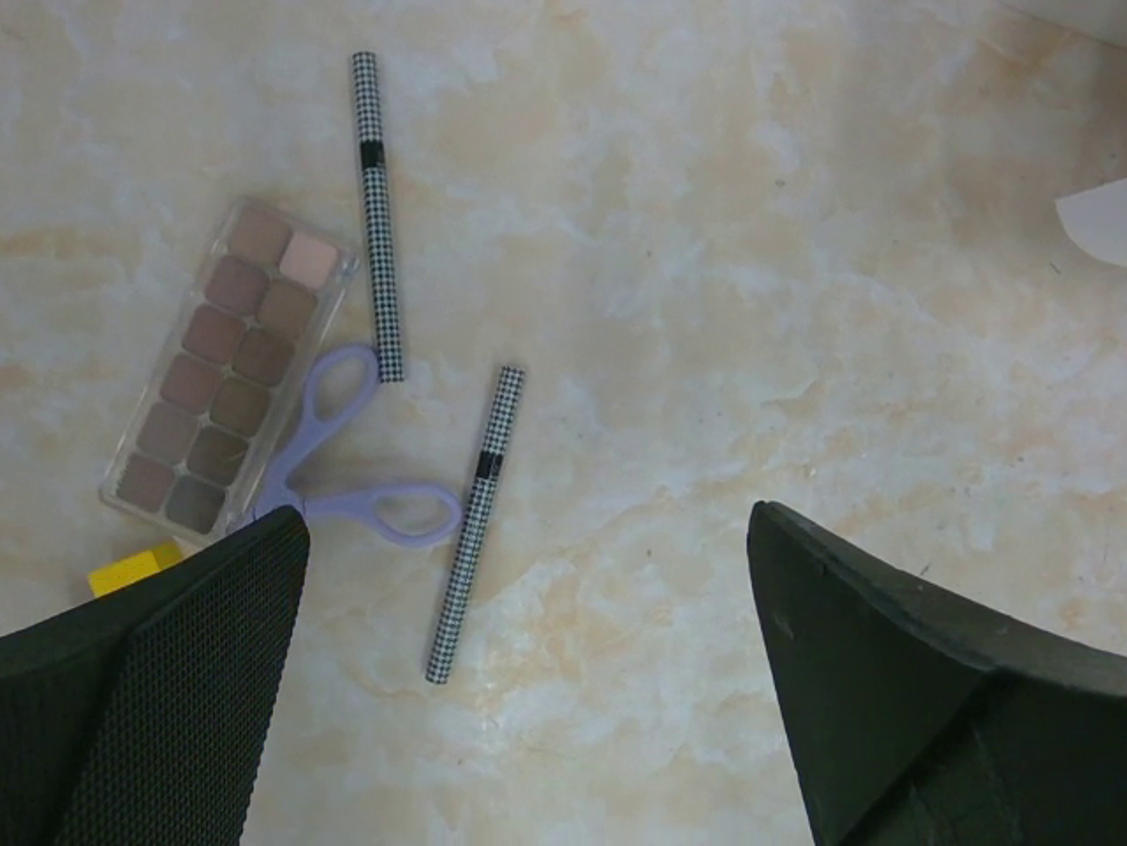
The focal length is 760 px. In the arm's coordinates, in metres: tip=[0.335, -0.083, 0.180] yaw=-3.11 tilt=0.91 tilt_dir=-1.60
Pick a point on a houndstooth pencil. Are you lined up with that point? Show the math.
Houndstooth pencil: at (511, 378)
Where the gripper would land if it went straight down: (492, 487)
Error right in the image ≈ 0.006 m
Error up in the image ≈ 0.044 m
Image right, in the arm's axes = (cos(yaw), sin(yaw)) = (cos(-3.11), sin(-3.11)) = (-1.000, -0.032)
Image up, in the arm's axes = (-sin(yaw), cos(yaw)) = (0.032, -1.000)
Move = error right × image right + error up × image up = 0.006 × (-1.000, -0.032) + 0.044 × (0.032, -1.000) = (-0.005, -0.044) m
Target = tip + move = (0.335, -0.083) + (-0.005, -0.044) = (0.330, -0.127) m
Length of the move = √((-0.005)² + (-0.044)²) = 0.044 m
Lined up (within 0.02 m)? 0.044 ≥ 0.02, so no
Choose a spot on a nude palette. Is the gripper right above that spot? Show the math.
Nude palette: at (263, 300)
Where the gripper would land if it went straight down: (492, 487)
Error right in the image ≈ -0.091 m
Error up in the image ≈ 0.073 m
Image right, in the arm's axes = (cos(yaw), sin(yaw)) = (cos(-3.11), sin(-3.11)) = (-1.000, -0.032)
Image up, in the arm's axes = (-sin(yaw), cos(yaw)) = (0.032, -1.000)
Move = error right × image right + error up × image up = -0.091 × (-1.000, -0.032) + 0.073 × (0.032, -1.000) = (0.093, -0.070) m
Target = tip + move = (0.335, -0.083) + (0.093, -0.070) = (0.428, -0.153) m
Length of the move = √(0.093² + (-0.070)²) = 0.116 m
Lined up (within 0.02 m)? 0.116 ≥ 0.02, so no
